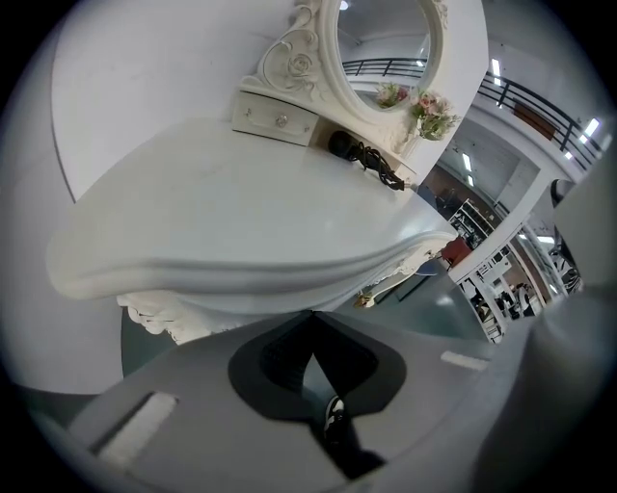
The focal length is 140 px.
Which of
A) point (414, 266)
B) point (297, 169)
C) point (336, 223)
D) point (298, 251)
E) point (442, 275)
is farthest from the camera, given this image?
point (442, 275)

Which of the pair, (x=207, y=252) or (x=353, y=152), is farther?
(x=353, y=152)

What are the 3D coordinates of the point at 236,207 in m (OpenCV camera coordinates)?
(-0.048, -0.024, 0.088)

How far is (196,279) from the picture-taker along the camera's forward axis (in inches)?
2.29

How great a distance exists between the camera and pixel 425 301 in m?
1.248

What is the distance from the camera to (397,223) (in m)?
0.178

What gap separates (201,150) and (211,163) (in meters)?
0.042

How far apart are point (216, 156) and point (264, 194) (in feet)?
0.293

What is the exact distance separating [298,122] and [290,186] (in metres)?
0.230

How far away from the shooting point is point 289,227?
3.67 inches

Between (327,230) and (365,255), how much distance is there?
0.034 meters

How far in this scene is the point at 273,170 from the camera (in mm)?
145

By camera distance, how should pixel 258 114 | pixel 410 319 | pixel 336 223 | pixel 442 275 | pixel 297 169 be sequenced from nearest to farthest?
pixel 336 223, pixel 297 169, pixel 258 114, pixel 410 319, pixel 442 275

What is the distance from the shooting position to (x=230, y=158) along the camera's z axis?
0.137 metres

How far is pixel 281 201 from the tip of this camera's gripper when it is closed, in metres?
0.092

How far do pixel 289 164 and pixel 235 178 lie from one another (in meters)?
0.096

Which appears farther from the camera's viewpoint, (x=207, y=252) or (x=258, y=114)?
(x=258, y=114)

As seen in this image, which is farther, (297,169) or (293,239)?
(297,169)

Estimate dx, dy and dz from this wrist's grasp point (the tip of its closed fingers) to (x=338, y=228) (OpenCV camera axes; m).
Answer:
(0.015, -0.066, 0.004)

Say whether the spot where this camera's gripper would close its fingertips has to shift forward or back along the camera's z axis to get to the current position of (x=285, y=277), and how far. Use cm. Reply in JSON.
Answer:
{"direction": "back", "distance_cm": 3.4}

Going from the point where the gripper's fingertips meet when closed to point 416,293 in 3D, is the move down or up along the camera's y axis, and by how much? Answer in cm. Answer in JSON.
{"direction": "down", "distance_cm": 45.7}

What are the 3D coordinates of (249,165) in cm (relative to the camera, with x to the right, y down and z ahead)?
(-6.6, -8.7, 14.1)

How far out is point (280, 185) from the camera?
127 mm

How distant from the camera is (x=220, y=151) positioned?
0.140m

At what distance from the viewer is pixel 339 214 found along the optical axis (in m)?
0.131

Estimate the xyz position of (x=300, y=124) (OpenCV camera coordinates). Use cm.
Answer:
(-2.1, -25.2, 25.6)

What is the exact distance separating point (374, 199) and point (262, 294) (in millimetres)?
205
